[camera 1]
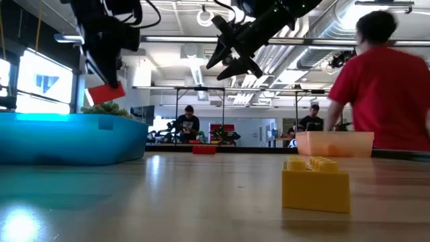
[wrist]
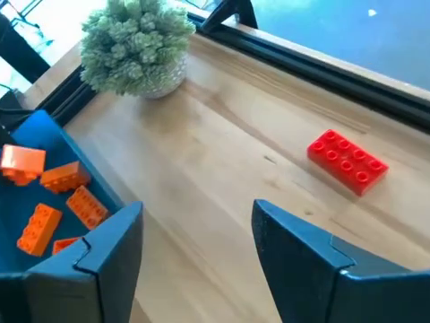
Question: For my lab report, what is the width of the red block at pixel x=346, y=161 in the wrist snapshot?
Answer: 3.8 cm

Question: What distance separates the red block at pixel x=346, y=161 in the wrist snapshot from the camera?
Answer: 27.8 cm

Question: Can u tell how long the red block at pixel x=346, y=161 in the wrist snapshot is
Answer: 6.6 cm

